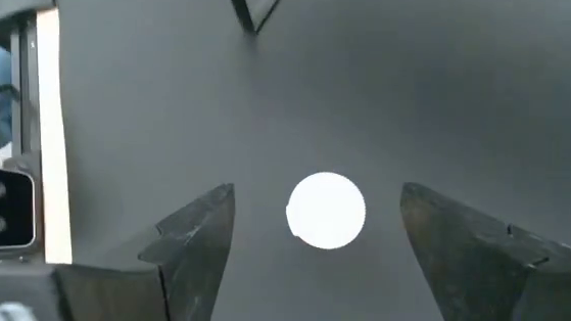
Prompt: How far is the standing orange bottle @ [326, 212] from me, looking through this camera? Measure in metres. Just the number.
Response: 0.115

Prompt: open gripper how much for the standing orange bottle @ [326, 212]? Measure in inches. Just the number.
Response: 1.1

